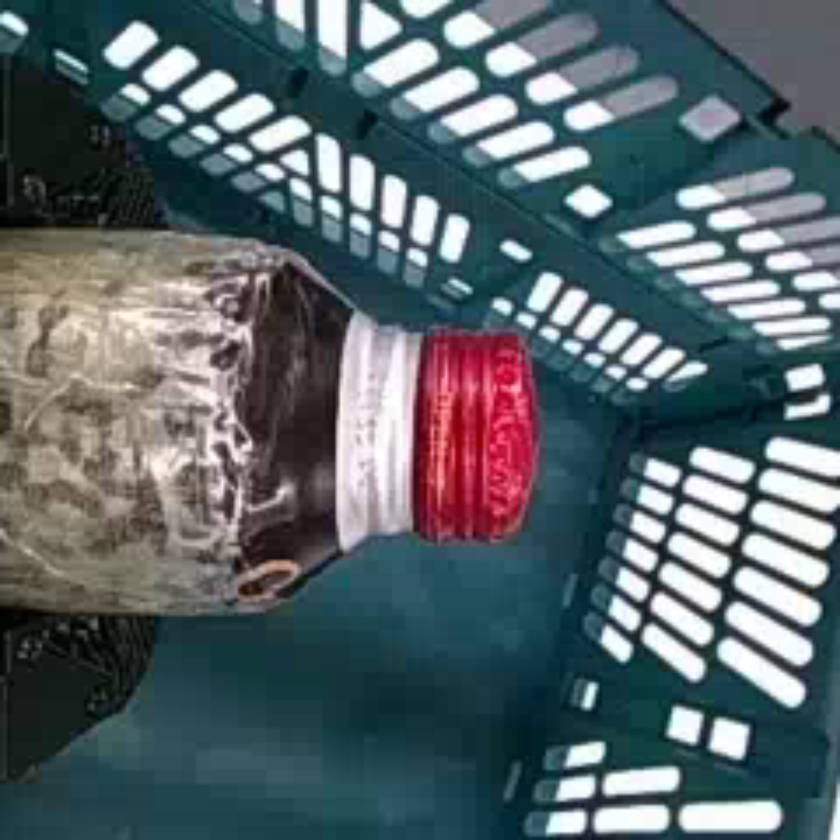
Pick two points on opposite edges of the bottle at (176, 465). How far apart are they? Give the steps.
Physical span ≈ 6.8 cm
Endpoints: (176, 232), (176, 614)
Span in the image = 614 − 232 = 382 px
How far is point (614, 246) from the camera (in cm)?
26.4
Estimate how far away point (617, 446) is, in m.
0.390
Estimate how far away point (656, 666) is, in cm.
31.6
